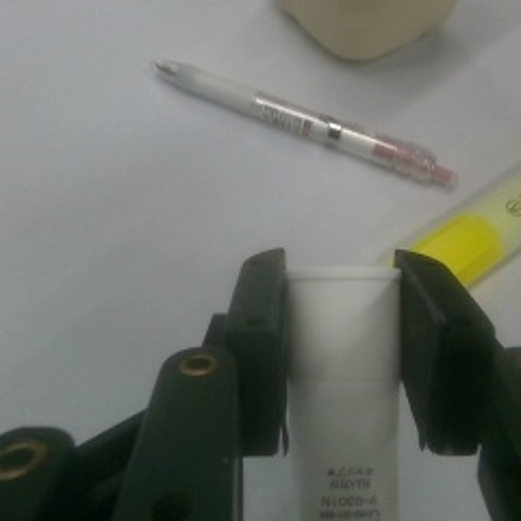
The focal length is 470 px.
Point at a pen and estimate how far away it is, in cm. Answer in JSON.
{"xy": [402, 157], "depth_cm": 20.5}
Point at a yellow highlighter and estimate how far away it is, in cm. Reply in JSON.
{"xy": [506, 215], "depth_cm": 18.7}
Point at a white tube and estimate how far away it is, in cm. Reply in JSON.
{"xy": [344, 331], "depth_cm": 8.9}
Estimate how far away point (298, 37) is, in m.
0.248
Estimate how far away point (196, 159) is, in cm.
20.4
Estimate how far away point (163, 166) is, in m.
0.201
